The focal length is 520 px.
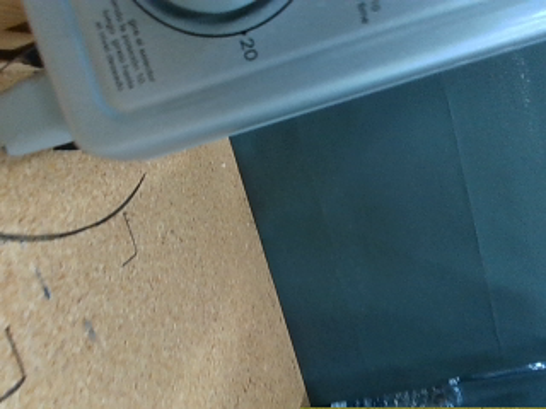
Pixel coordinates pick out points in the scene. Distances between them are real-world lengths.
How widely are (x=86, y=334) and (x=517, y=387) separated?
16.69 inches

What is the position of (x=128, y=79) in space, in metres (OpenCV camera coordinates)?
(-0.031, -0.025, 0.108)

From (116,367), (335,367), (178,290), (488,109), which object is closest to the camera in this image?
(116,367)

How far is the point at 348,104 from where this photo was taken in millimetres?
454

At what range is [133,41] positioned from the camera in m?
0.107

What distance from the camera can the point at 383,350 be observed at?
51.1cm

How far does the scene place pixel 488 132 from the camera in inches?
17.21

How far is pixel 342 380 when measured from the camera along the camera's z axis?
52.7 cm

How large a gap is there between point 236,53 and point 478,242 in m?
0.409

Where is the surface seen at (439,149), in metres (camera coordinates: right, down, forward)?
(0.135, -0.046, 0.448)

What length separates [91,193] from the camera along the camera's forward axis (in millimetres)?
244

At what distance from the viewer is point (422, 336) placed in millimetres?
500

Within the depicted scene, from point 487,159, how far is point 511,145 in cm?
2.1

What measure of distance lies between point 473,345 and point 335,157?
0.221 meters

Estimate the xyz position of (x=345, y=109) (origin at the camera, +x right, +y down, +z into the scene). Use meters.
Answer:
(0.056, -0.081, 0.456)

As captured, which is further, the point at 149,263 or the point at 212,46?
the point at 149,263

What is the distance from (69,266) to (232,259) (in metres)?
0.202

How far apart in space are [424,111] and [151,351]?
0.986ft

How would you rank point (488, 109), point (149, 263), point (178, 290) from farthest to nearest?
point (488, 109)
point (178, 290)
point (149, 263)

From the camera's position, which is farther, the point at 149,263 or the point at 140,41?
the point at 149,263

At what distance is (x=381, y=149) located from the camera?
458mm

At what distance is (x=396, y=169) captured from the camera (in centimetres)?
45.9

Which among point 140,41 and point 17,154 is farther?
point 17,154
